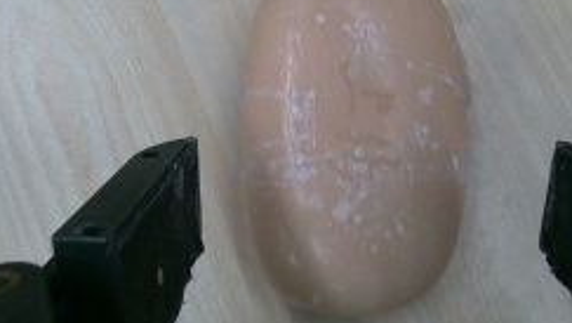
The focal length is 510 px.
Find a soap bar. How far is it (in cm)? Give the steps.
Pixel: (354, 100)
Edge pixels: (243, 135), (467, 135)
Span in the image = 467 - 243 = 224 px
Actual span ~ 5.5 cm
Distance = focal length * actual span / span in the image = 510 * 5.5 / 224 = 12.5 cm
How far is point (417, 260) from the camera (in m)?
0.122
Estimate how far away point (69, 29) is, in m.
0.144
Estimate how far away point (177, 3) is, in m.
0.147
